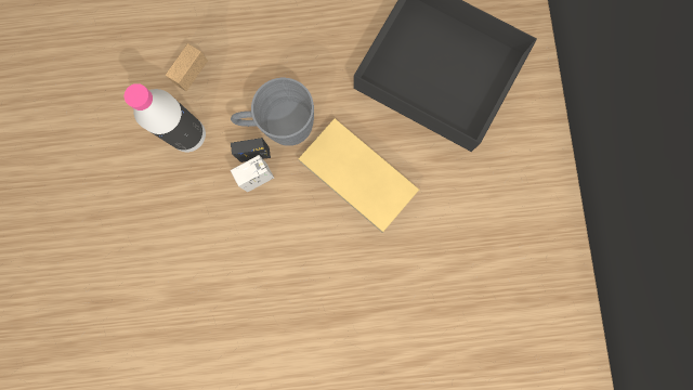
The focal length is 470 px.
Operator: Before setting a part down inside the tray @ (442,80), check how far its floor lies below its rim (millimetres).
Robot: about 53 mm
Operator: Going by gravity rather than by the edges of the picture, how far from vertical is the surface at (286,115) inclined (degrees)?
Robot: about 90 deg
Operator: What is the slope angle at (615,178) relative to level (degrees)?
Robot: about 90 deg
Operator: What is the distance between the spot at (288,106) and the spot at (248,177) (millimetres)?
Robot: about 148 mm
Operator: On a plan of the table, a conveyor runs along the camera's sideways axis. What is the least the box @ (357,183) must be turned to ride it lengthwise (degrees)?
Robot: about 41 deg
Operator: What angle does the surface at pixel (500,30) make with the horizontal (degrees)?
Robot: about 90 deg
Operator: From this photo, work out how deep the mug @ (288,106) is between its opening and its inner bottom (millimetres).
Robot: about 75 mm
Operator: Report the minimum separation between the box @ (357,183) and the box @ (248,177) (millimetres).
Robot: about 47 mm
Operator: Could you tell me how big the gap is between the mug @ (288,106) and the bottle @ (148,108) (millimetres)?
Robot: about 53 mm
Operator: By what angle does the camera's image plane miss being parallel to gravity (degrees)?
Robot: about 82 deg
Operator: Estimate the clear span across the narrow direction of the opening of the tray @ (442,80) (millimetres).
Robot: about 183 mm
